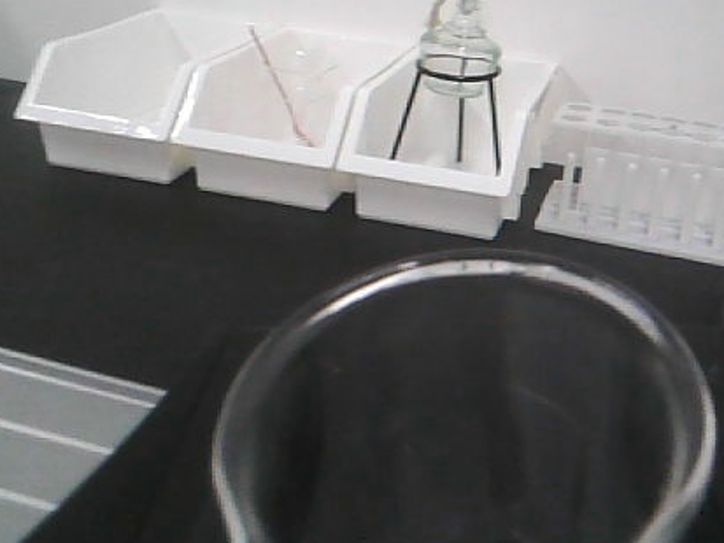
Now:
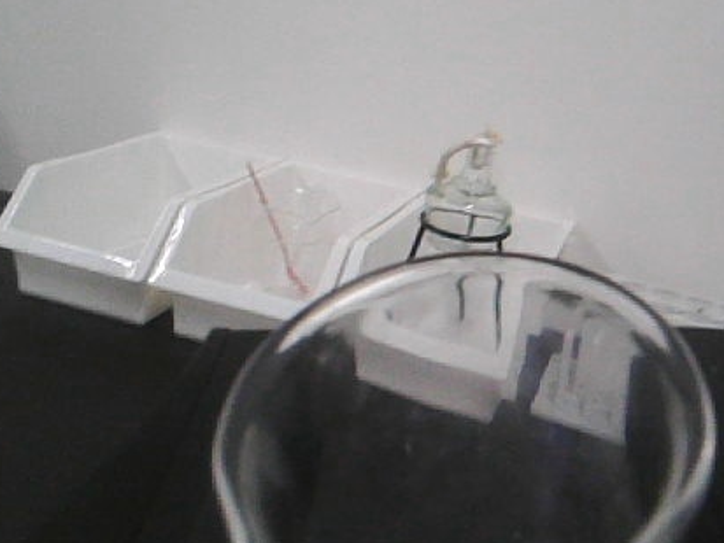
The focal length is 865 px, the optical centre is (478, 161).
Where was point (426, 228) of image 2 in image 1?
[423, 73]
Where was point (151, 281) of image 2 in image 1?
[173, 139]
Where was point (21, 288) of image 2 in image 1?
[50, 159]
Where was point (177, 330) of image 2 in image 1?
[201, 185]
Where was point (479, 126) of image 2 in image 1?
out of view
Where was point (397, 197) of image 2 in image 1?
[393, 51]
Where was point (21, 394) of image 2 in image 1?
[77, 242]
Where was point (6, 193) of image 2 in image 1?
[16, 79]
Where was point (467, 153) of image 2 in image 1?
out of view
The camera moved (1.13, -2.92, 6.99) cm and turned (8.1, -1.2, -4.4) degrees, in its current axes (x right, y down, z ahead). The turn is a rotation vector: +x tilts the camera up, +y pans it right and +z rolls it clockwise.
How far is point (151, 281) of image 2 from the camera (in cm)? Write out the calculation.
Match in image 1: (173, 139)
Lens distortion: small
Corrected for the turn = (173, 139) rotated by (-8.1, 1.2, 4.4) degrees = (190, 239)
Shift in y = 239 − 281 = -42 px
Pixels from centre = 239 − 161 = 78 px
Depth = (focal length × move down − pixels from centre × move ahead) ÷ shift = (865 × (-2.92) − 78 × 6.99) ÷ (-42) = (-2525.8 − 545.22) ÷ (-42) = -3071.02 ÷ (-42) = 73.1 cm
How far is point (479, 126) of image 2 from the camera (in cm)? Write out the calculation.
Match in image 1: out of view, so can't triangulate
Depth by eye ≈ 87.1 cm
